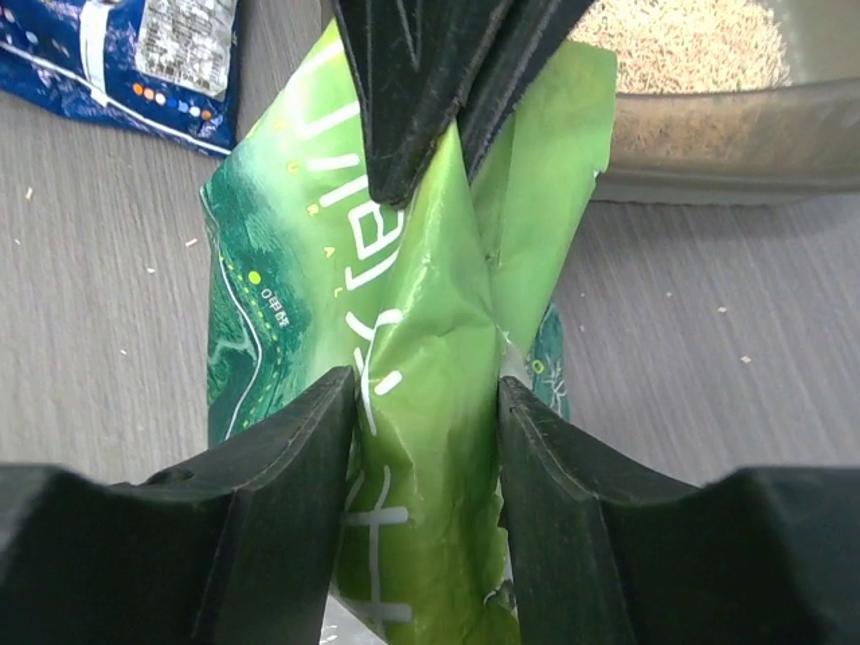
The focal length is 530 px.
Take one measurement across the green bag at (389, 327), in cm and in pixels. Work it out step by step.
True span ≈ 13.5 cm
Endpoints: (211, 297), (559, 356)
Span in pixels = √((559 − 211)² + (356 − 297)²) = 353 px
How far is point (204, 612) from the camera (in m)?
0.062
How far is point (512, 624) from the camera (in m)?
0.125
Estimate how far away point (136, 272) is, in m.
0.306
